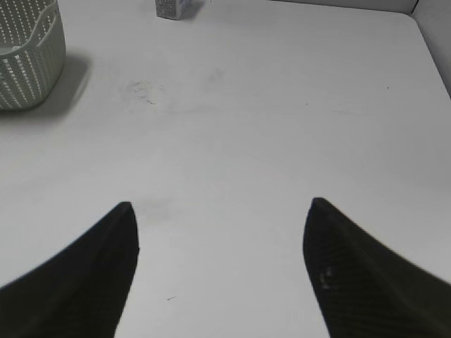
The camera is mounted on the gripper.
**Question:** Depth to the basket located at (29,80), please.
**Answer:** 38.8 cm

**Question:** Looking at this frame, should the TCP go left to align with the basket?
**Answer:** yes

